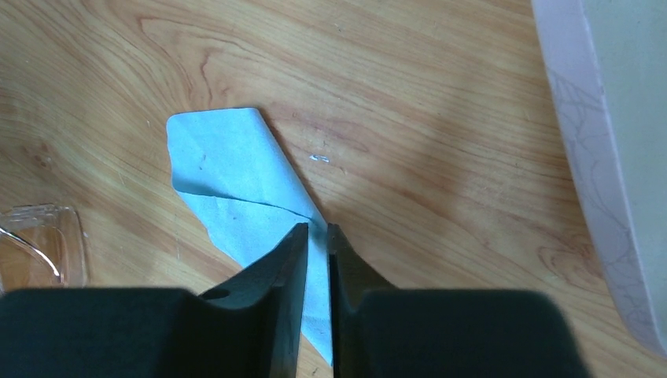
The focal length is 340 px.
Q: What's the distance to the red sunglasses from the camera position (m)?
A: not in the image
